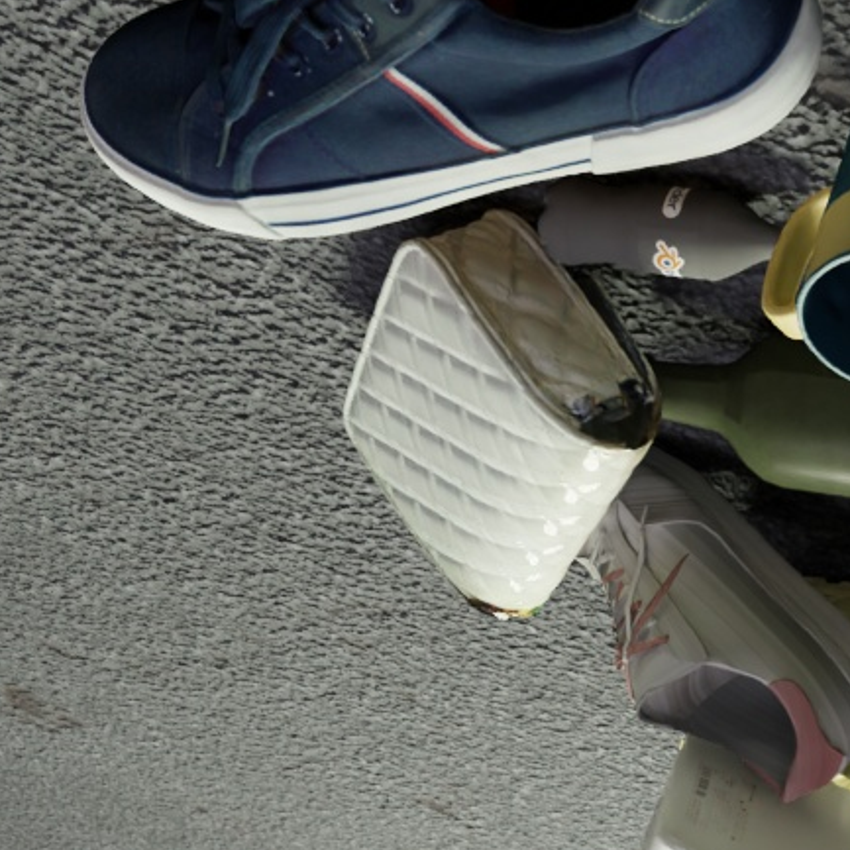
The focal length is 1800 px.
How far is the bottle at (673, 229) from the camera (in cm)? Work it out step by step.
Endpoints: (538, 218), (777, 240)
Actual size ~ 9.8 cm
Size in pixels = sqrt((777 - 538)**2 + (240 - 218)**2) = 240 px
Distance from the camera = focal length * actual size / size in pixels = 1800 * 9.8 / 240 = 73.5 cm
